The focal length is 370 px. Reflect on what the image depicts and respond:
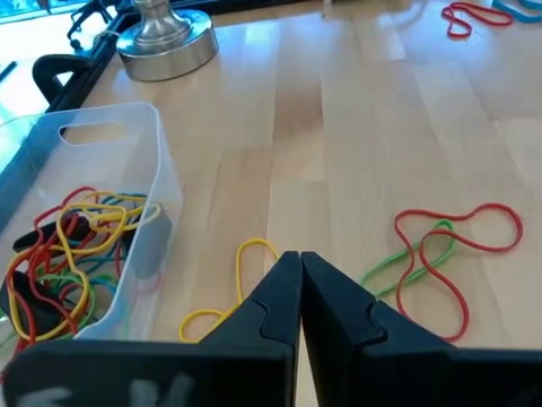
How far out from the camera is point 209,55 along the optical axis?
45.0 cm

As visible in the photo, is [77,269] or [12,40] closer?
[77,269]

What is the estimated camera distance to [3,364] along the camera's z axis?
224 millimetres

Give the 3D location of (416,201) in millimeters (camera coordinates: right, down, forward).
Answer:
(105, -1, 270)

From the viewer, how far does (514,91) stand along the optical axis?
13.32 inches

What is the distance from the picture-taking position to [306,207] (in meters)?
0.28

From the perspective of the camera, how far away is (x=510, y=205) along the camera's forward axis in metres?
0.26

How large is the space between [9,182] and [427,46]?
0.45m

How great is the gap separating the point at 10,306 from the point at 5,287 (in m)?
0.02

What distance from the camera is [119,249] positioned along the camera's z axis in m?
0.26

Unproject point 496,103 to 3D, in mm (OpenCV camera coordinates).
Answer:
(198, -88, 330)

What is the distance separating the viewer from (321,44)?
0.44 m

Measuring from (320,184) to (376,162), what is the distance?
5.1 centimetres

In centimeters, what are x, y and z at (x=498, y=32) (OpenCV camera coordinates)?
(24.6, -18.5, 40.5)

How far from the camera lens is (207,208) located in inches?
11.47

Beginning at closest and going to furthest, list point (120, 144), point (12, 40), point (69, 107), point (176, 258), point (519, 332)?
point (519, 332)
point (176, 258)
point (120, 144)
point (69, 107)
point (12, 40)

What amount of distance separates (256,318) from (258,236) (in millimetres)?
201

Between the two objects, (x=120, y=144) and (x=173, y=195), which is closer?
(x=173, y=195)

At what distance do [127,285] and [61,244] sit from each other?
0.09m

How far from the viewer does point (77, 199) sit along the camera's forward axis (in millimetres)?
316

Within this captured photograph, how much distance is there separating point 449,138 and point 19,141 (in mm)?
382

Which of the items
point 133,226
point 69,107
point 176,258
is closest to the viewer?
point 133,226

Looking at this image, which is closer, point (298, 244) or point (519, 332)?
point (519, 332)
